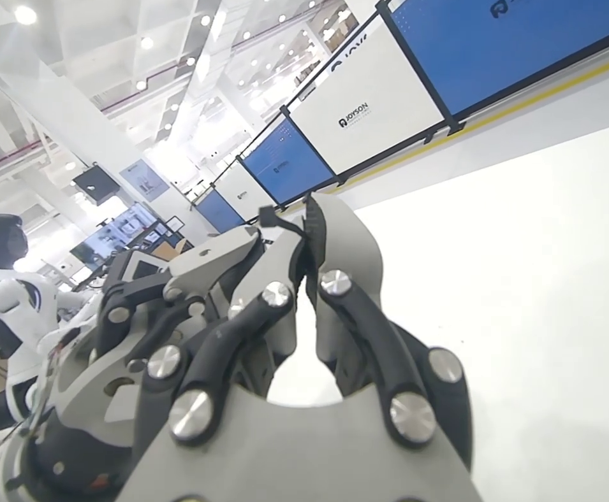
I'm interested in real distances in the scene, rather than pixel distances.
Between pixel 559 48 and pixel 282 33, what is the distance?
7455 millimetres

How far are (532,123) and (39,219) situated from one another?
835.7cm

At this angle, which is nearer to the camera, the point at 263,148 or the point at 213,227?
the point at 263,148

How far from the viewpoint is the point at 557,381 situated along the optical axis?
7.99 inches

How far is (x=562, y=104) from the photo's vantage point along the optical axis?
142.4 centimetres

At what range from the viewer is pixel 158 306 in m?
0.175

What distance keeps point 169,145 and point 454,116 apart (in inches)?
263.21

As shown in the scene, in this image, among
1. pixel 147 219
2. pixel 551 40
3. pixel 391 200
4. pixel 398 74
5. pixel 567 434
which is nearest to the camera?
pixel 567 434

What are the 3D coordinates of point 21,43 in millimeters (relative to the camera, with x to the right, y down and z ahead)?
(-4374, -3221, 4180)

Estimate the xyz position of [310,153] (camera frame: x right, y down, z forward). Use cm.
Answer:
(9.1, -107.5, 305.0)

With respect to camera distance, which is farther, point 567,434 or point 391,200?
point 391,200

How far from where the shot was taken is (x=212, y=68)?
22.654ft

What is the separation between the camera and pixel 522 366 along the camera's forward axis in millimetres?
223

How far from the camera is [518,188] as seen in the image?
344 millimetres

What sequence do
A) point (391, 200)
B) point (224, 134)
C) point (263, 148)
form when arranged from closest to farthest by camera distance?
point (391, 200) < point (263, 148) < point (224, 134)

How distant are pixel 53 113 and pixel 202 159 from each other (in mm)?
3061

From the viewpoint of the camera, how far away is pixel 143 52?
6.357 meters

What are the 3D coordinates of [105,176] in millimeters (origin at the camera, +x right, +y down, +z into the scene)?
(-3197, -1236, 4597)

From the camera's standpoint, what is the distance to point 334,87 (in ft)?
8.011

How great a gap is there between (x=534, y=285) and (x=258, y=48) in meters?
8.627

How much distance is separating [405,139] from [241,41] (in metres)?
6.776

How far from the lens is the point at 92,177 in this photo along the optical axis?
4.598 m

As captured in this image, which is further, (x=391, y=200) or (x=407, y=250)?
(x=391, y=200)
